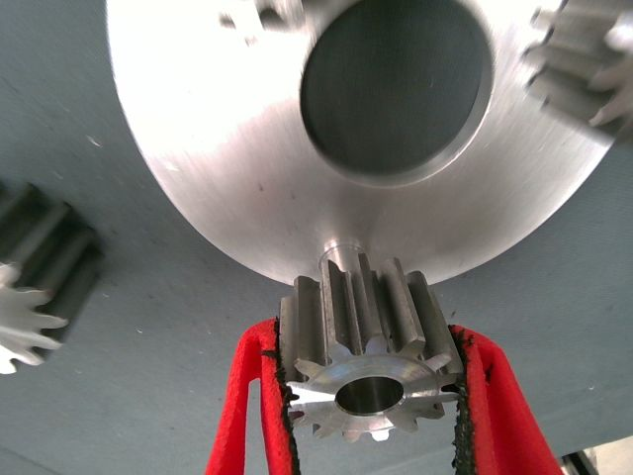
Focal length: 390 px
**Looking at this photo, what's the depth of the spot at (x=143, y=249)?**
0.13m

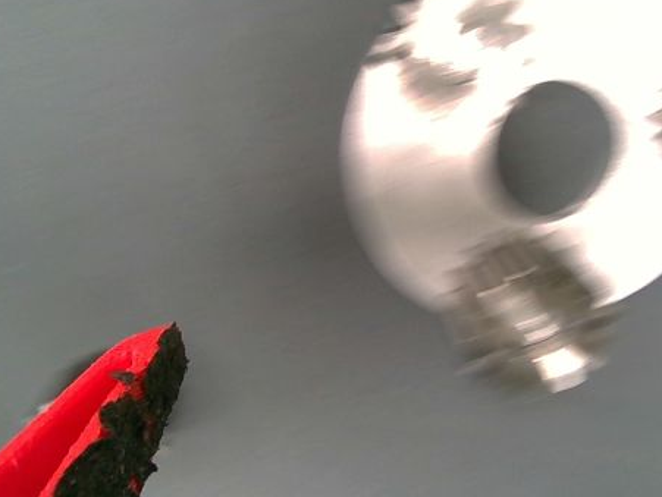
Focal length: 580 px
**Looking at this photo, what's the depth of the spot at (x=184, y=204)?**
0.20m

